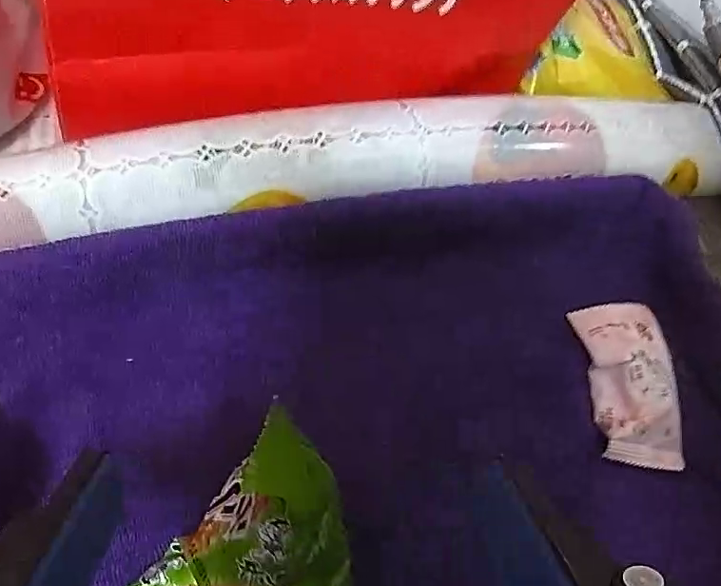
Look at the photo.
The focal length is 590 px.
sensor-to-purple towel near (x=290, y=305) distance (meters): 0.210
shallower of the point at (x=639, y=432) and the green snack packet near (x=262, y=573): green snack packet near (x=262, y=573)
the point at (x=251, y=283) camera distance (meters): 0.203
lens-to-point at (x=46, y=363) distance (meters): 0.172
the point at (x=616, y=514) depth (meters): 0.207
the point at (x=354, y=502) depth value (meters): 0.184
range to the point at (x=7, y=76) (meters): 0.212
